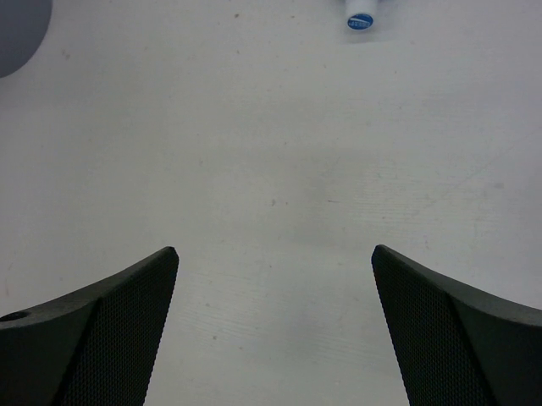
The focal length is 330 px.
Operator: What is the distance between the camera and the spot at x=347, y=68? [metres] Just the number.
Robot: 0.350
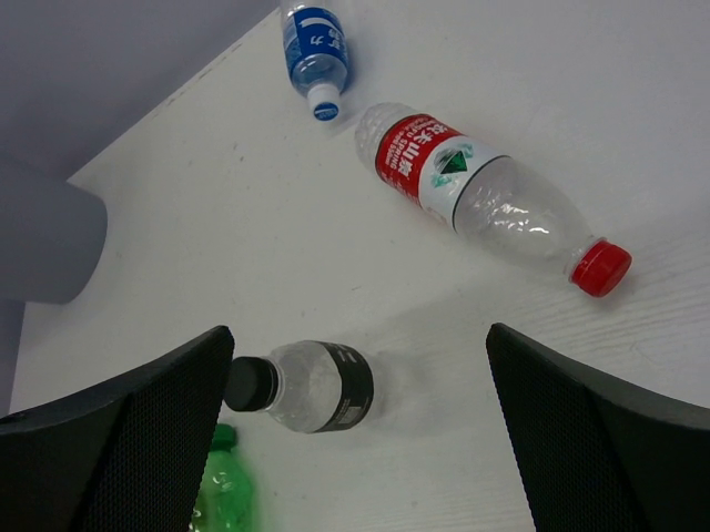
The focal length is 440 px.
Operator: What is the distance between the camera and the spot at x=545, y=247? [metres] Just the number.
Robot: 0.269
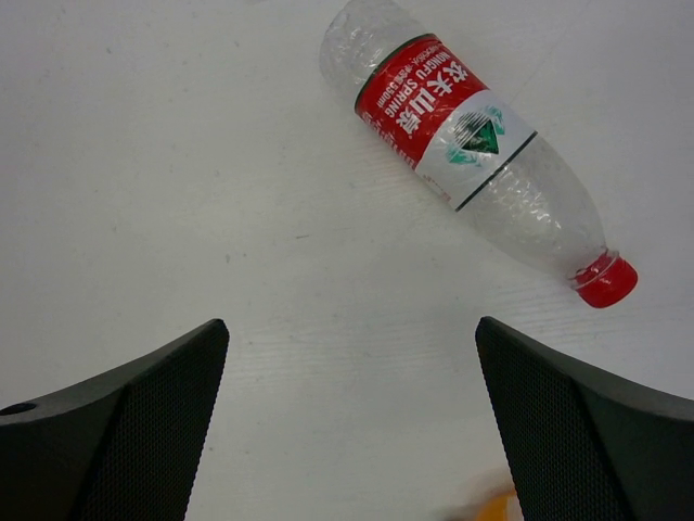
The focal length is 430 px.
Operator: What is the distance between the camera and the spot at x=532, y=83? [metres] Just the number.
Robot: 0.275
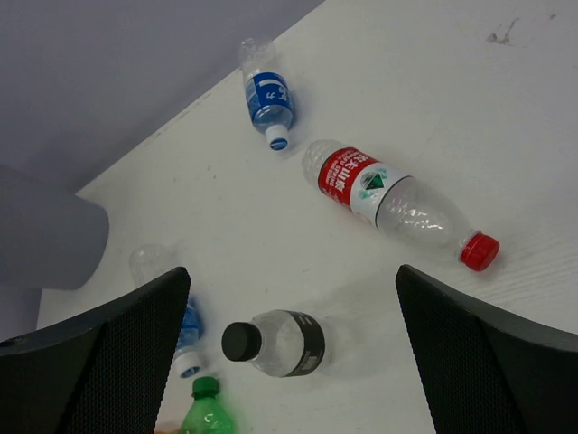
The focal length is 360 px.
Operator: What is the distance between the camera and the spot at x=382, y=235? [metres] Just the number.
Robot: 0.397
